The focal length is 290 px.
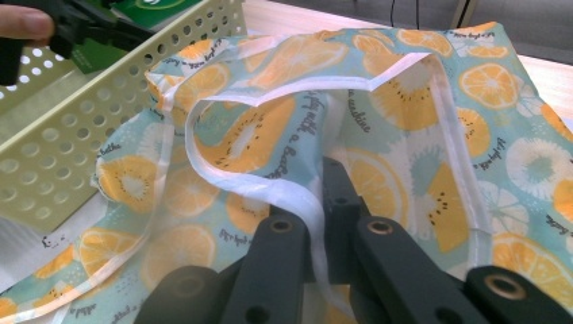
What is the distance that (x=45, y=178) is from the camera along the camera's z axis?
21.2 cm

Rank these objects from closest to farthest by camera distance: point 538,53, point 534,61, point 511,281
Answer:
1. point 511,281
2. point 534,61
3. point 538,53

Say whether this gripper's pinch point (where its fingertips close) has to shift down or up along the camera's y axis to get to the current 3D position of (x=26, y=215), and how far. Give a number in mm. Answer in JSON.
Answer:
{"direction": "down", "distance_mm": 33}

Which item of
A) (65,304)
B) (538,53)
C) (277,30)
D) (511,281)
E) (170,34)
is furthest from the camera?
(538,53)

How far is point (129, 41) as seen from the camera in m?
0.24

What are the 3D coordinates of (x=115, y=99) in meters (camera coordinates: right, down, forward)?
(-0.133, -0.049, 0.228)

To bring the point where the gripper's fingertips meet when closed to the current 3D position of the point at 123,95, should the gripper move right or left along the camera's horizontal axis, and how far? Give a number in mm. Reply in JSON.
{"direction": "left", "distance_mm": 138}

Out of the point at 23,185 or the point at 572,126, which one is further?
the point at 572,126

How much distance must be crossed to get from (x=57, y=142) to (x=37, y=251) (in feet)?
0.30

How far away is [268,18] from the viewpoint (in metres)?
0.42

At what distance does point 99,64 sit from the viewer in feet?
1.16

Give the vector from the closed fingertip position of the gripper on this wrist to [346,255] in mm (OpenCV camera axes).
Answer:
(7, 19, -34)

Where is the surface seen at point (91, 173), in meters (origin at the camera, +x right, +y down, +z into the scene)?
(-0.160, 0.010, 0.240)

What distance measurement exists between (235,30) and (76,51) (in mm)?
190

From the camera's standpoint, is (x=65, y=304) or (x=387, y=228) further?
(x=65, y=304)

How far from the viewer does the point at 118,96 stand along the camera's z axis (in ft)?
0.75

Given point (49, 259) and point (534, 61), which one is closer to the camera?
point (49, 259)

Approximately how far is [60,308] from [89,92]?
0.15 m

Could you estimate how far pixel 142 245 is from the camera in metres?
0.21

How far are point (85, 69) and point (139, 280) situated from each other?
28.6 centimetres

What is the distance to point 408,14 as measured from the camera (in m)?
1.44

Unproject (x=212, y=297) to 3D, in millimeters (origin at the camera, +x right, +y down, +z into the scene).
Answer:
(-13, 25, 53)

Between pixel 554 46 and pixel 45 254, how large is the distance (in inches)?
64.67

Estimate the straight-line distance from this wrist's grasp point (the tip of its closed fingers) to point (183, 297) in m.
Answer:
0.07

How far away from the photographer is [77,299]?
19.8 centimetres

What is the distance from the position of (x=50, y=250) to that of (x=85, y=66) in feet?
0.75

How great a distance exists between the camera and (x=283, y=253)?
0.06 metres
